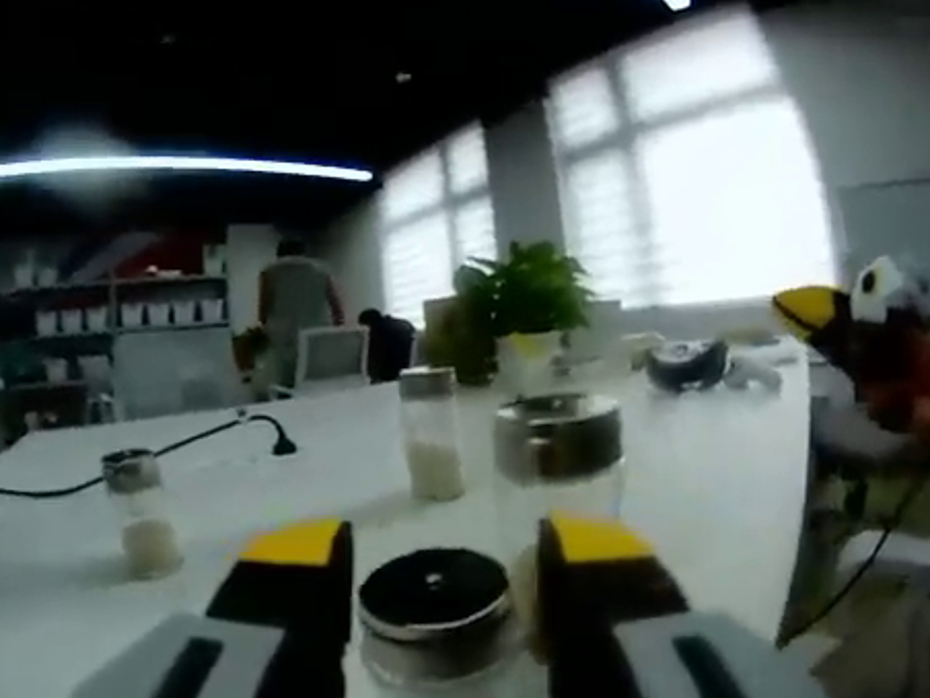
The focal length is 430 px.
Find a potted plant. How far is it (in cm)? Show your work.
Position in the image: (521, 301)
Endpoints: (484, 339), (579, 264)
Apparent size = sqrt((579 - 484)^2 + (339 - 264)^2) = 121 px
Actual size: about 31.2 cm
Depth = focal length * actual size / apparent size = 430 * 31.2 / 121 = 110.9 cm
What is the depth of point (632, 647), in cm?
5.4
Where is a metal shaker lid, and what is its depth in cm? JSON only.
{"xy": [562, 435], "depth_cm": 15.0}
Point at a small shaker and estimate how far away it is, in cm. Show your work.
Position in the image: (428, 414)
Endpoints: (403, 436), (458, 431)
Apparent size = sqrt((458 - 403)^2 + (436 - 431)^2) = 55 px
Actual size: about 5.2 cm
Depth = focal length * actual size / apparent size = 430 * 5.2 / 55 = 40.7 cm
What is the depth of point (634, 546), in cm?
9.0
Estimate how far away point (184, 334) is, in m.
1.339
